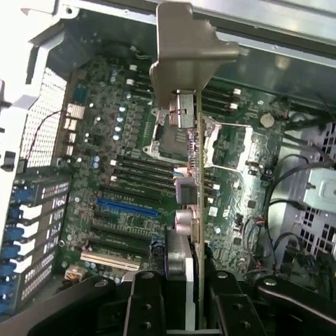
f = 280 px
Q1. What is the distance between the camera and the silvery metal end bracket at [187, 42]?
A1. Close to 0.091 meters.

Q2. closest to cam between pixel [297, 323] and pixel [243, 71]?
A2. Closer: pixel [297, 323]

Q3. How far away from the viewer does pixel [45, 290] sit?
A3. About 0.360 meters.

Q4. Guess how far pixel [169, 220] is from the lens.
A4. 0.402 meters from the camera.

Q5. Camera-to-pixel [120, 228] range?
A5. Its depth is about 0.403 meters.

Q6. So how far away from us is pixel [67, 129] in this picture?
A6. It's about 0.371 meters away.

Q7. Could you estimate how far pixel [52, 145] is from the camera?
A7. Roughly 0.354 meters.

